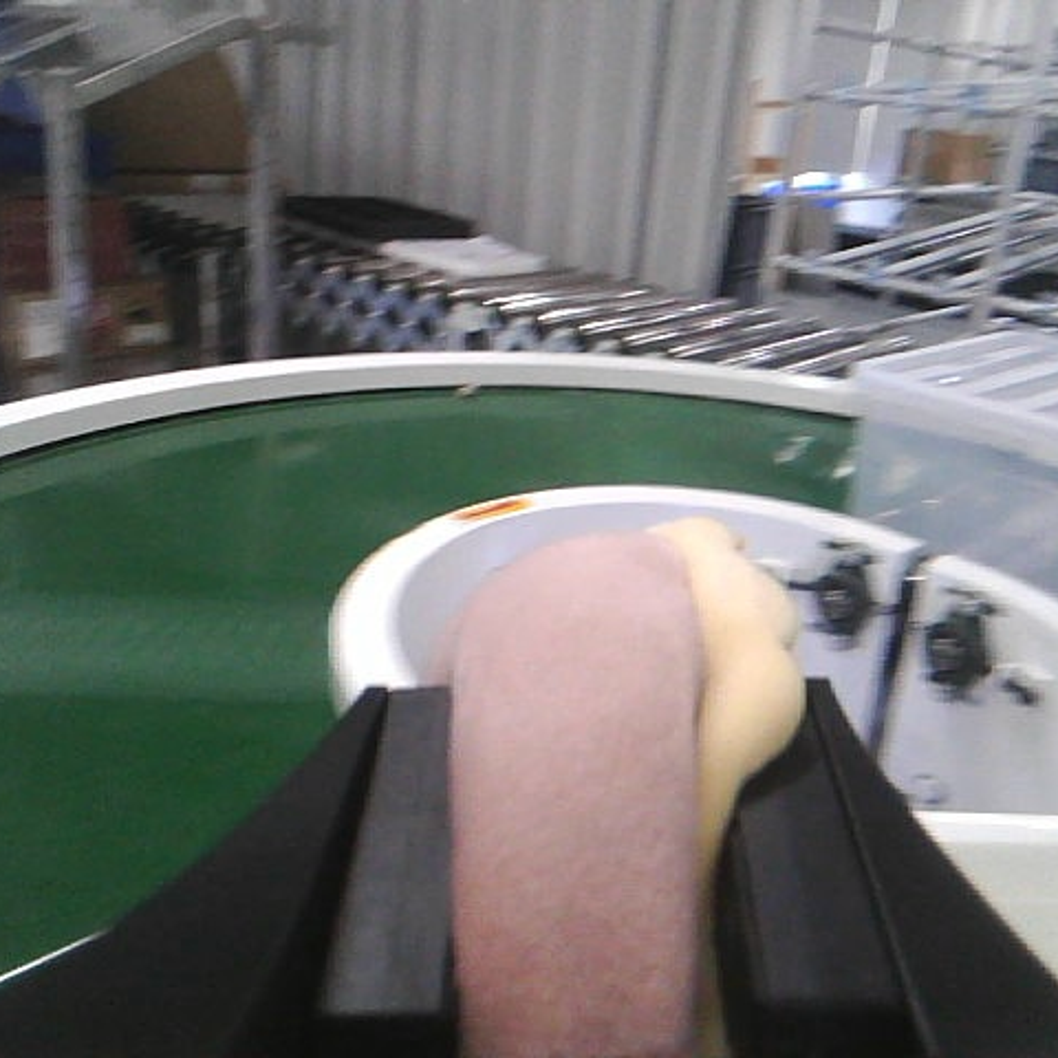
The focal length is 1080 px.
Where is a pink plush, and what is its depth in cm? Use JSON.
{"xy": [574, 662], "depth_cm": 12.2}
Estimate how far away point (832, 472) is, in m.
1.342
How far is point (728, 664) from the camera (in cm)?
12.2
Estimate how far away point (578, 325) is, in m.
2.186
